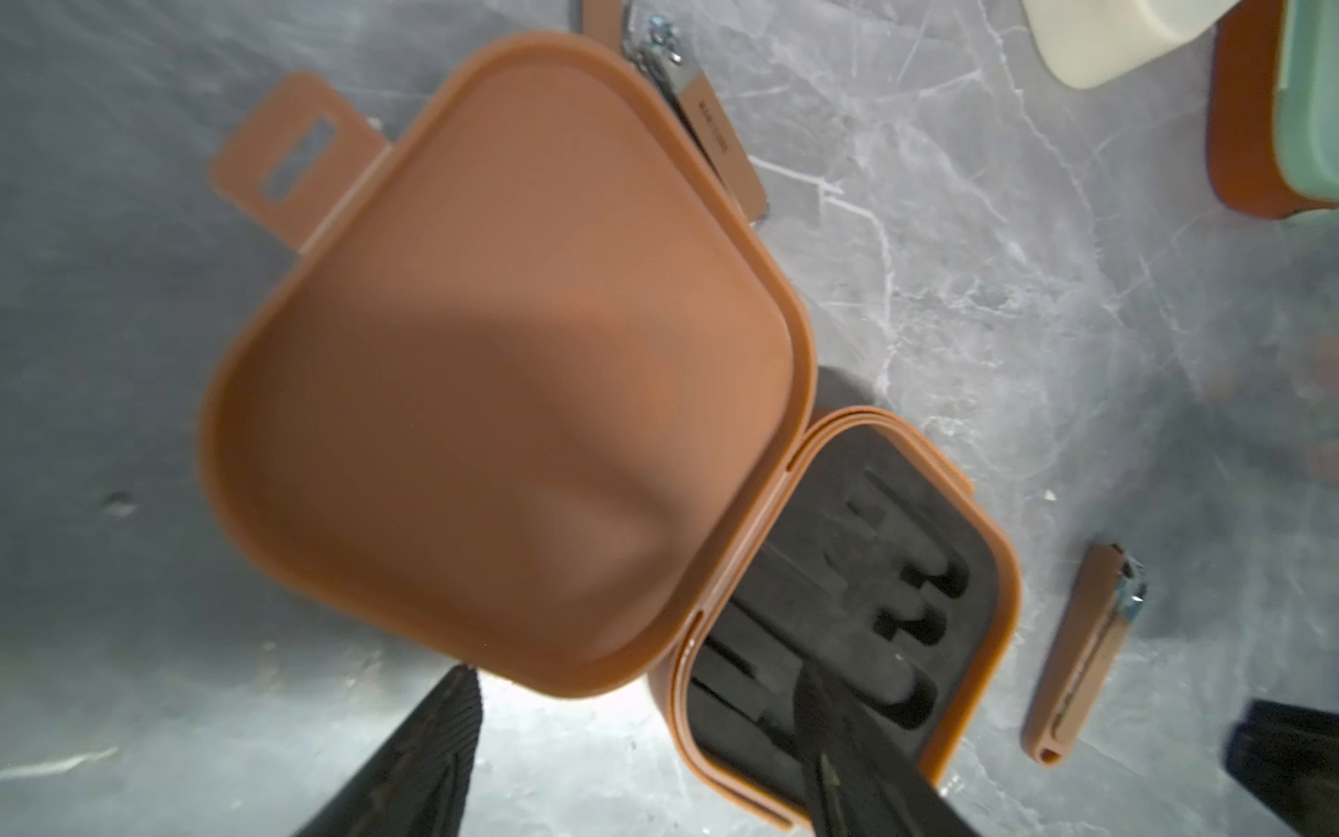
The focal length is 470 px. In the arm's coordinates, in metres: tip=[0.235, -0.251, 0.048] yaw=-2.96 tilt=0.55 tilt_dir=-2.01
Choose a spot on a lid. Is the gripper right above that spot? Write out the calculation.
Lid: at (509, 402)
Spot straight below the gripper: (609, 622)
Gap right in the image: about -0.025 m
Gap up in the image: about 0.054 m
Image right, in the arm's axes = (cos(yaw), sin(yaw)) = (cos(-2.96), sin(-2.96)) = (-0.984, -0.181)
Image up, in the arm's axes = (-sin(yaw), cos(yaw)) = (0.181, -0.984)
Move = gap right * image right + gap up * image up = -0.025 * (-0.984, -0.181) + 0.054 * (0.181, -0.984) = (0.034, -0.049) m
Goal = tip + move = (0.235, -0.251) + (0.034, -0.049) = (0.269, -0.300) m
Length of the move = sqrt(0.034^2 + (-0.049)^2) = 0.060 m
Lined up (within 0.02 m)? 0.060 >= 0.02, so no
